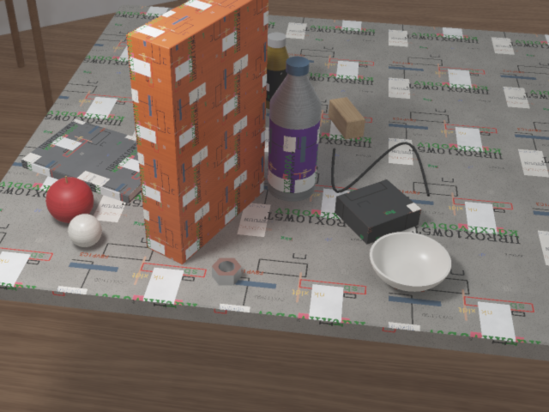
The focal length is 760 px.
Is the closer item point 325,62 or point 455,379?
point 325,62

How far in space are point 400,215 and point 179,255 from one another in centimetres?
29.5

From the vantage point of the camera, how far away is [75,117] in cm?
123.9

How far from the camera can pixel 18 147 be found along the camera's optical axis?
2.473 metres

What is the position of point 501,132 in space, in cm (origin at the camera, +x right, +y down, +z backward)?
(36.6, -11.8, -123.8)

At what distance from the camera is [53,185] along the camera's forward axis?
1.002 meters

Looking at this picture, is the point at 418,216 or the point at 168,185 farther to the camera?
the point at 418,216

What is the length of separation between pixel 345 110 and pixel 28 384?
1.010 meters

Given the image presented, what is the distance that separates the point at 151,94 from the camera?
2.733ft

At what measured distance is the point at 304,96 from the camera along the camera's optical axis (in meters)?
0.990

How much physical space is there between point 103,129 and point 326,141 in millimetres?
351

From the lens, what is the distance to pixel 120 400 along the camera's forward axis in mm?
1695

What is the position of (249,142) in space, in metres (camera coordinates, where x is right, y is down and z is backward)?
(-0.033, -0.084, -1.002)

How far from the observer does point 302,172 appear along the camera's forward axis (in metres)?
1.050

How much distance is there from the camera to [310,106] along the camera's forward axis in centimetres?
99.5

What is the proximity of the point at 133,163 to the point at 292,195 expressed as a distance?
0.242 metres

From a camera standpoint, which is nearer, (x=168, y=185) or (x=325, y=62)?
(x=168, y=185)
